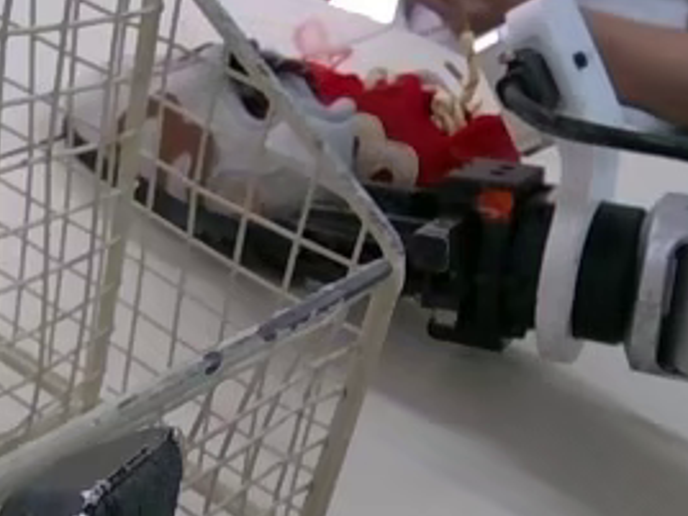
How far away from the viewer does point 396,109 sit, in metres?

0.435

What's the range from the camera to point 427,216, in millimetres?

369

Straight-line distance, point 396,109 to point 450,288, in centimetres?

10.6

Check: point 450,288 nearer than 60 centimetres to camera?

Yes

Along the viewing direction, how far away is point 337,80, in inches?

17.6

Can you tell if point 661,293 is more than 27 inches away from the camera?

No

